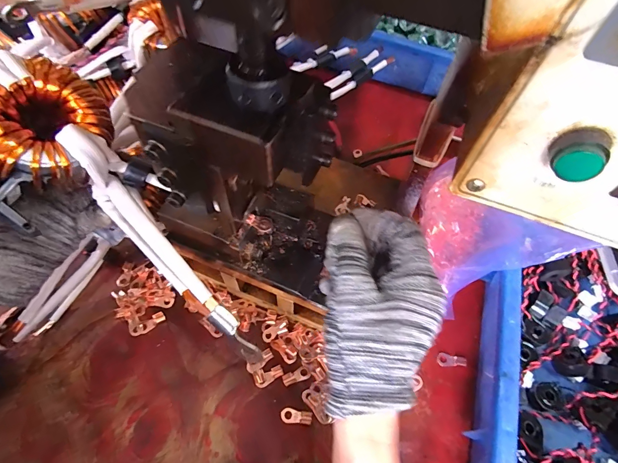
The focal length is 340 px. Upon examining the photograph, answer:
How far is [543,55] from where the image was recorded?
110 mm

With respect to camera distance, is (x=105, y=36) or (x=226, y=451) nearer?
(x=226, y=451)

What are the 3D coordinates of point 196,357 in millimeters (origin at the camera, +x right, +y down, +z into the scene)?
(-101, 113, 304)

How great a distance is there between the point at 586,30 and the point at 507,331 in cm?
21.2

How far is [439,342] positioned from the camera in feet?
1.057

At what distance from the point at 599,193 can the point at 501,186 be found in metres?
0.036

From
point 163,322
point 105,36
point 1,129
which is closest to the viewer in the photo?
point 1,129

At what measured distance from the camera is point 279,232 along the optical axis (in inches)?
11.49

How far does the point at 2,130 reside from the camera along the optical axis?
7.97 inches

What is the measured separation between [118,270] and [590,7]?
0.386 meters

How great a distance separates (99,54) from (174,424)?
372 mm

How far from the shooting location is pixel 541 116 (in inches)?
4.96

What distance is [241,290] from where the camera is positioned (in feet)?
1.071

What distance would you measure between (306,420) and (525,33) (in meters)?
0.288

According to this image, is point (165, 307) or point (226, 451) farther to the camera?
point (165, 307)

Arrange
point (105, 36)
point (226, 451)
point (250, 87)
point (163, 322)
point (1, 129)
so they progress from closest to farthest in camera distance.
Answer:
point (250, 87) → point (1, 129) → point (226, 451) → point (163, 322) → point (105, 36)

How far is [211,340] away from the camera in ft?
1.028

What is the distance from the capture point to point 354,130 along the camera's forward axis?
49.0cm

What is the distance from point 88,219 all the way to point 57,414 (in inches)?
6.30

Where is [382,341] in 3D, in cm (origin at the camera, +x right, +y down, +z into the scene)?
(3.9, 5.8, 17.9)

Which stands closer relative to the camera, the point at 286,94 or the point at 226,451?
the point at 286,94

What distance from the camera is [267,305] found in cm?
32.3

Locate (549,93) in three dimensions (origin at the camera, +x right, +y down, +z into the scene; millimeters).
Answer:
(84, -49, 119)
